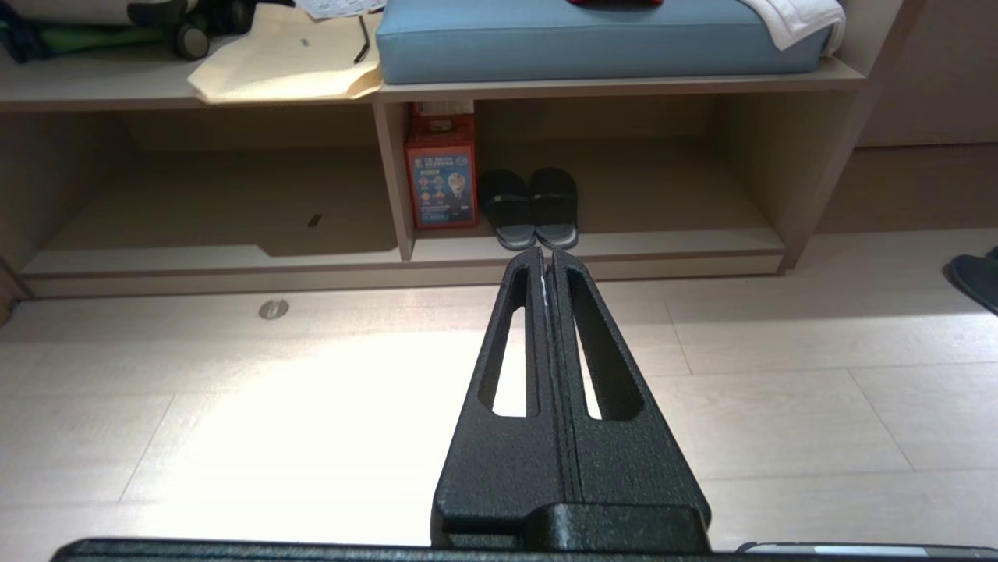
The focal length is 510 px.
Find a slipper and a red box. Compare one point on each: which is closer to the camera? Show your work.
Slipper: pixel (504, 192), depth ≈ 114.3 cm
Red box: pixel (441, 135), depth ≈ 102.1 cm
Depths: 102.1 < 114.3
Closer: red box
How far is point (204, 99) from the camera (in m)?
0.764
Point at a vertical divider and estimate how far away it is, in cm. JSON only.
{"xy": [390, 112], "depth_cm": 86.2}
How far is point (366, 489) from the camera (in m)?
0.764
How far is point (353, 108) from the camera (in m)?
1.313
